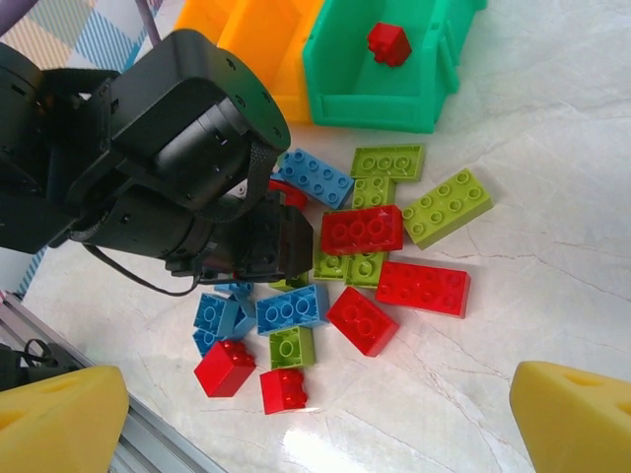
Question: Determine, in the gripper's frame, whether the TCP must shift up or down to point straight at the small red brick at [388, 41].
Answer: up

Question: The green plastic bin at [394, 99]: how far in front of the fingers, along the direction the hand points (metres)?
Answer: ~0.269 metres

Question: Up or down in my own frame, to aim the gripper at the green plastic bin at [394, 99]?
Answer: up

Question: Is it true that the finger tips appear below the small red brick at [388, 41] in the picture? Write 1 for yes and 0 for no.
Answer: 1

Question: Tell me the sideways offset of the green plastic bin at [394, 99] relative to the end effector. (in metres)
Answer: 0.066 metres to the right

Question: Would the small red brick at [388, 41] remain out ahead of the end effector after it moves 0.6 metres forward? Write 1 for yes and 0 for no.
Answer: 0

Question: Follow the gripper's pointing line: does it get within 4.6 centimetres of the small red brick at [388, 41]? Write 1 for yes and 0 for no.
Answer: 0

